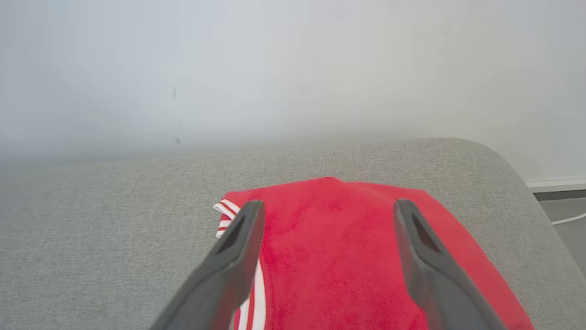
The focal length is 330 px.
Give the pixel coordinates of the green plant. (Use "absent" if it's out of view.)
absent
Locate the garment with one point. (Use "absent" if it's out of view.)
(339, 295)
